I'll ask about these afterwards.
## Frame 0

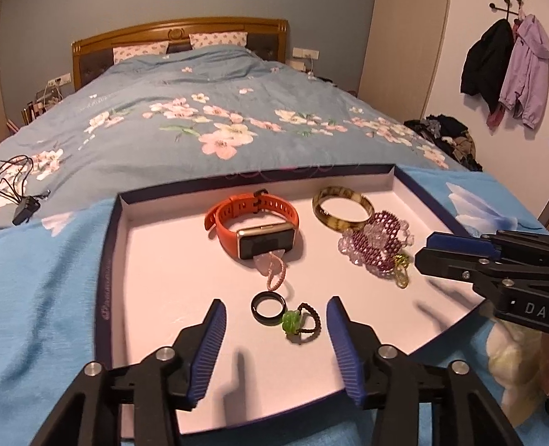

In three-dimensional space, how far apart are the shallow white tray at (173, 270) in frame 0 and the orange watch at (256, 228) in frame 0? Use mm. Estimated: 67 millimeters.
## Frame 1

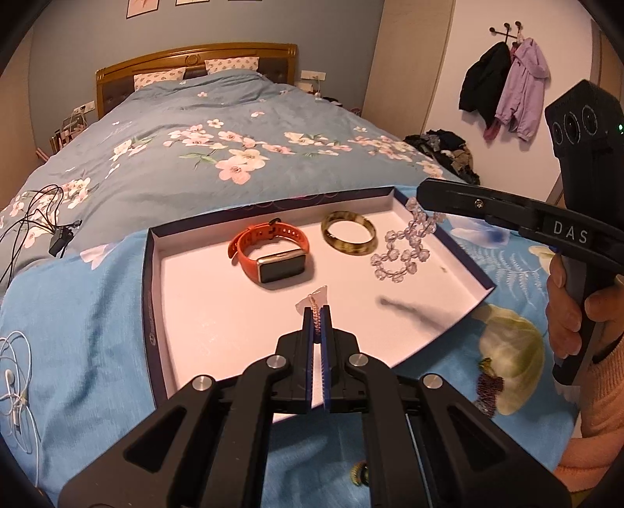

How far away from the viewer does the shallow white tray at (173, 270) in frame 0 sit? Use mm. Somewhere near 172 millimeters.
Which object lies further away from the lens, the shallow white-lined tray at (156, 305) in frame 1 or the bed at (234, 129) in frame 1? That would be the bed.
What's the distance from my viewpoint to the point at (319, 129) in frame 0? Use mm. The point at (319, 129) in frame 0 sits about 669 millimeters away.
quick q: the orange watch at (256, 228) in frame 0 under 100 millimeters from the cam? no
